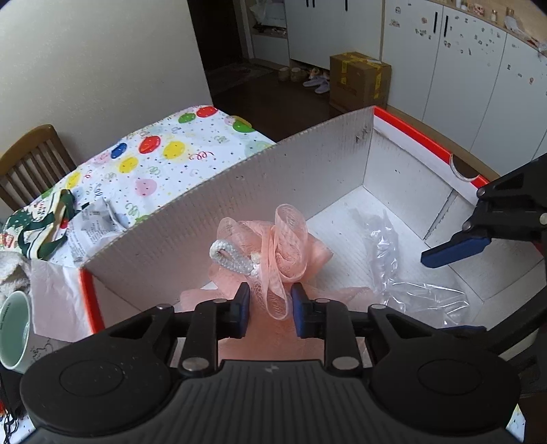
1. The white corrugated box @ (x=239, y=191) or the cardboard carton @ (x=359, y=82), farther from camera?
cardboard carton
2. The spot at pixel (x=171, y=261) or the dotted cloth @ (x=163, y=153), farther from camera?
dotted cloth @ (x=163, y=153)
3. The spot at pixel (x=242, y=247) or the spot at pixel (x=163, y=280), farther from camera?
spot at pixel (x=163, y=280)
4. The spot at pixel (x=90, y=84) or the spot at pixel (x=126, y=247), farther from camera?
spot at pixel (x=90, y=84)
5. The spot at pixel (x=129, y=277) or the spot at pixel (x=255, y=362), farther from camera?
spot at pixel (x=129, y=277)
6. From the spot at pixel (x=255, y=362), how far is the spot at pixel (x=163, y=280) in centimeters? Round it. Leave out the unit.
16
7. Based on this photo, what's the distance between the white corrugated box @ (x=239, y=191) and the cardboard carton @ (x=359, y=82) in centimeters? Round it. Leave out the unit.
164
